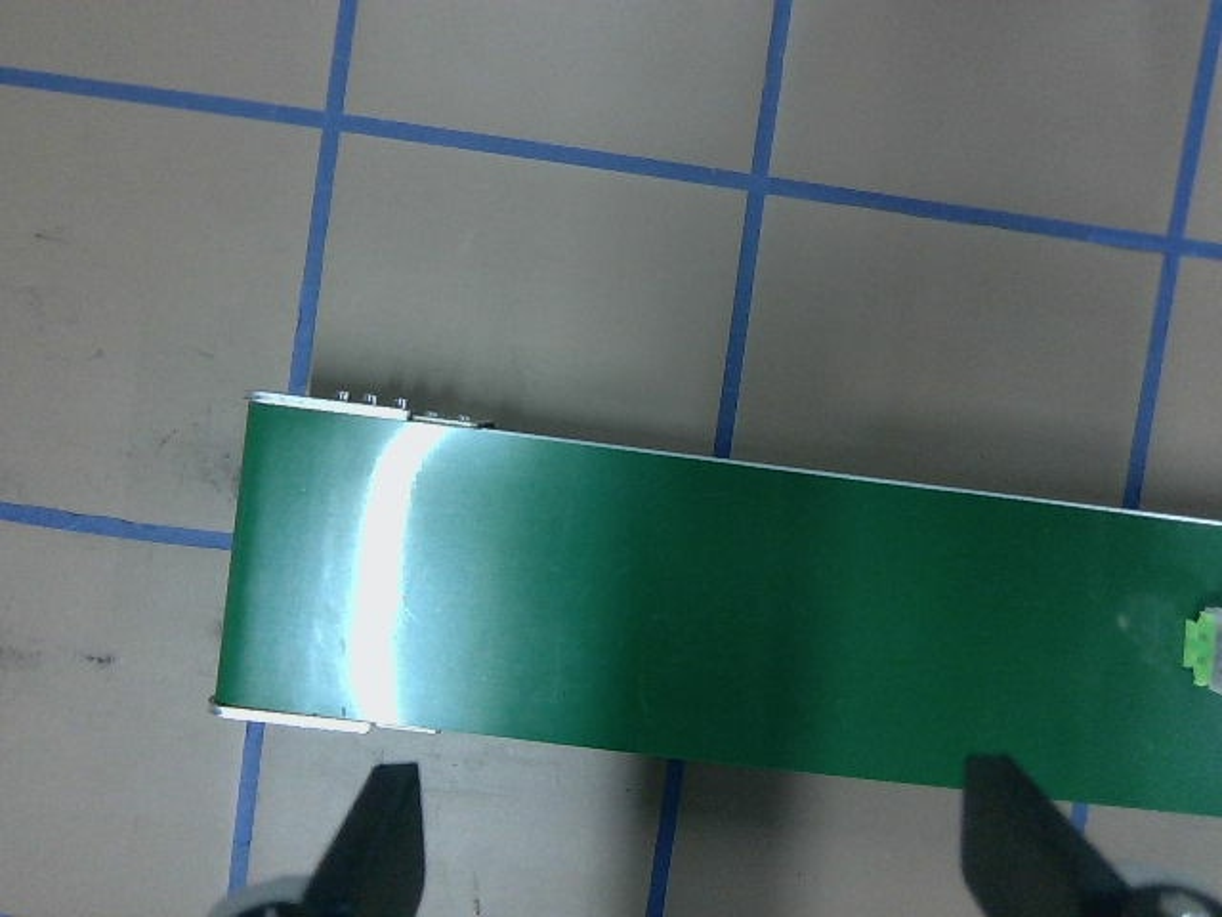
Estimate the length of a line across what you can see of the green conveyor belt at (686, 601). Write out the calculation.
Physical size ~ 47.6 cm
Opposite edges: (234, 550), (1180, 657)
Size in the image = sqrt((1180 - 234)**2 + (657 - 550)**2) = 952 px
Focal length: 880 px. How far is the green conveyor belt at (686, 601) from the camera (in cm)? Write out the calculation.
Distance = focal length * physical size / size in the image = 880 * 47.6 / 952 = 44.0 cm
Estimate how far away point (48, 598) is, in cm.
50.0
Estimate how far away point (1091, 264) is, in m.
0.513
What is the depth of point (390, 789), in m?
0.133
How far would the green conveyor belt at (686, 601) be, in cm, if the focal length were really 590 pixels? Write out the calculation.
Distance = focal length * physical size / size in the image = 590 * 47.6 / 952 = 29.5 cm
